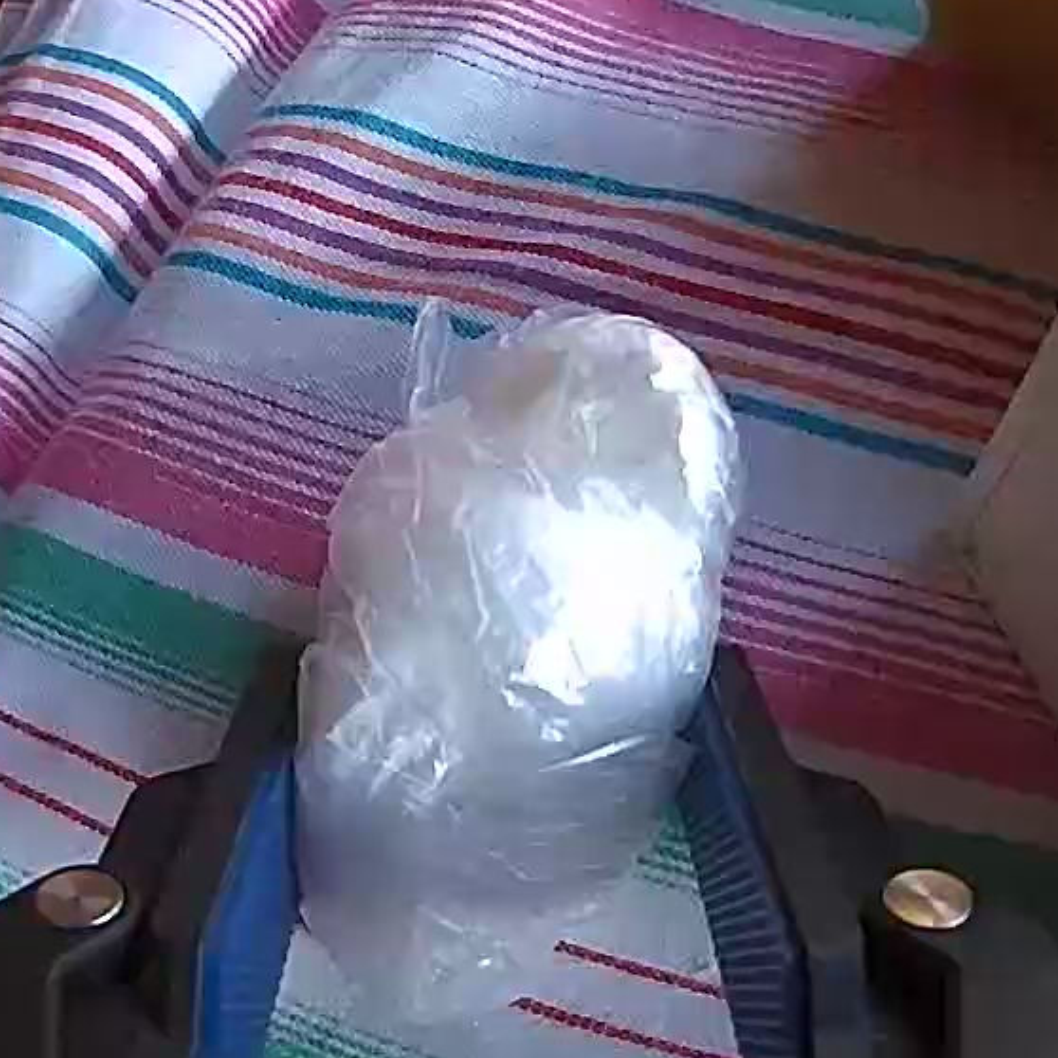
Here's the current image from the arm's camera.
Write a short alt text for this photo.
Gripper around a clear plastic-wrapped item
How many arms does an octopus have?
Eight arms
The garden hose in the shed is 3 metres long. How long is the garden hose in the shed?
The garden hose is 3 metres long.
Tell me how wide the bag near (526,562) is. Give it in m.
0.036 m
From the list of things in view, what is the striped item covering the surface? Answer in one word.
Cloth
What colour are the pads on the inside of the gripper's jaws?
Blue
